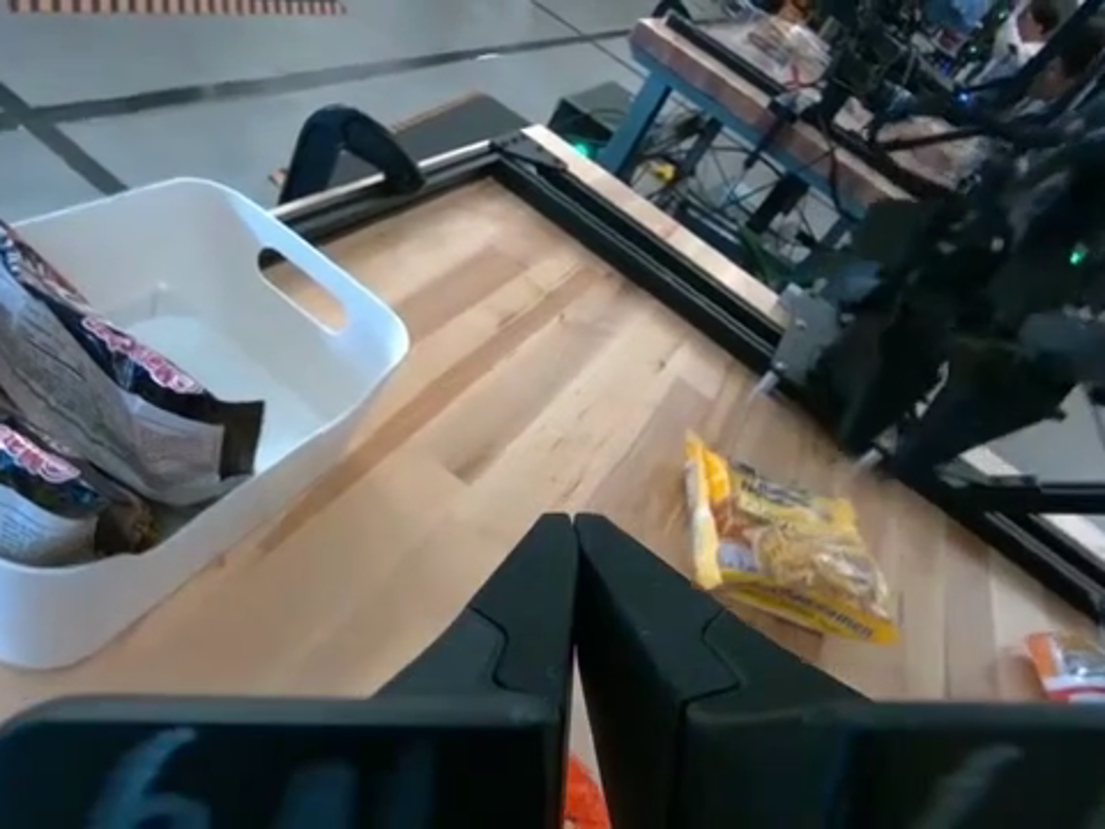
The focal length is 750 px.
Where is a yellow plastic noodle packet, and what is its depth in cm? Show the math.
Position in the image: (786, 560)
Endpoints: (688, 506), (889, 594)
Size in pixels = sqrt((889 - 688)^2 + (594 - 506)^2) = 219 px
Real size ≈ 13.7 cm
Depth = focal length * real size / size in pixels = 750 * 13.7 / 219 = 46.9 cm
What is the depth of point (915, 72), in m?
1.509
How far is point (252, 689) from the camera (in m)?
0.287
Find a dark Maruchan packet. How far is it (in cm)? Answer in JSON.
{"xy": [100, 390], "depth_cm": 23.7}
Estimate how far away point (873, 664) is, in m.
0.460
